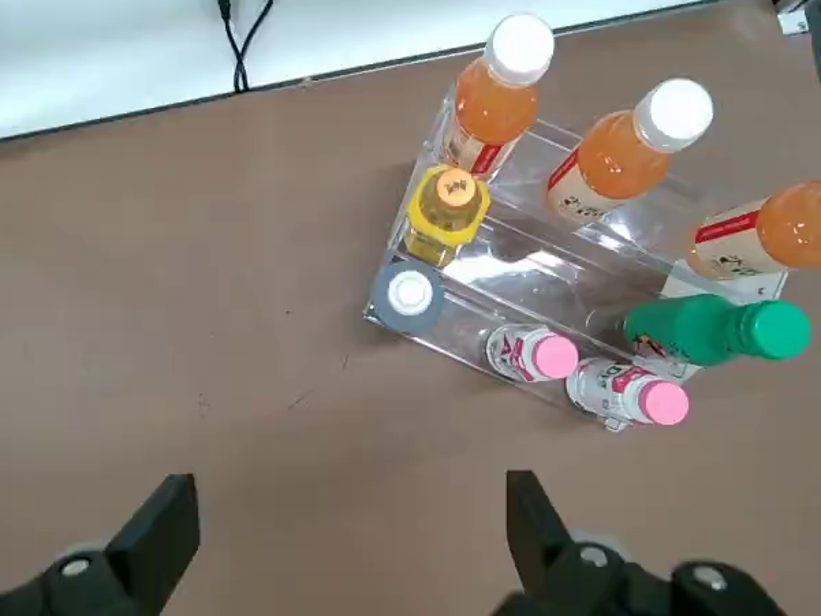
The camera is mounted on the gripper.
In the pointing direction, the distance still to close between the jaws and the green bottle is 30 centimeters.
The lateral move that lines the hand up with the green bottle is 28 centimeters to the right.
